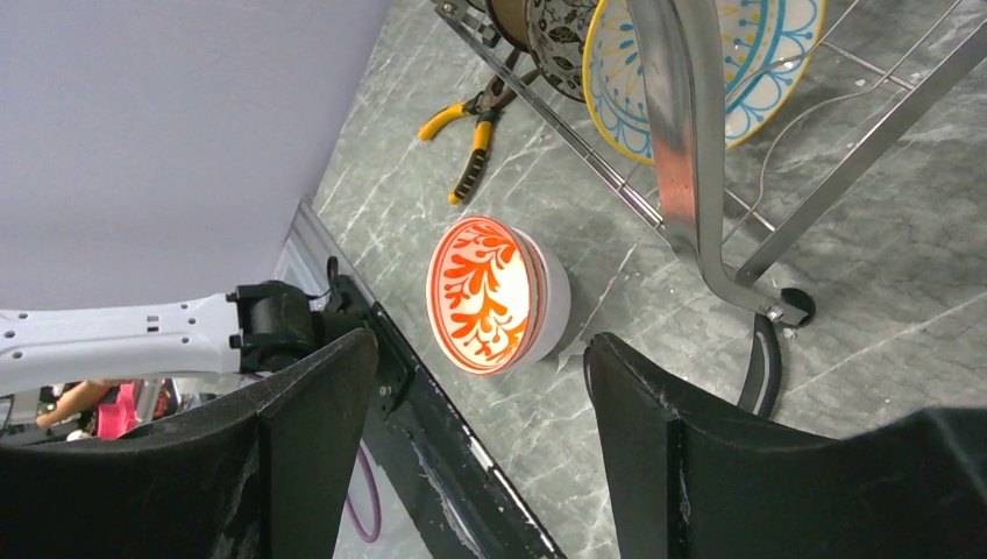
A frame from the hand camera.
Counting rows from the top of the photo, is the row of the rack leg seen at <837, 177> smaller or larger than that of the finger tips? Smaller.
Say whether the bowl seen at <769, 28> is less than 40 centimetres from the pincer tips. Yep.
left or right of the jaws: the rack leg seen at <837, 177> right
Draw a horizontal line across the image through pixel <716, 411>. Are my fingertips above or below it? Above.
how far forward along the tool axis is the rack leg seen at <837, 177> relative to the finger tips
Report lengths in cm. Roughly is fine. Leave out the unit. 9
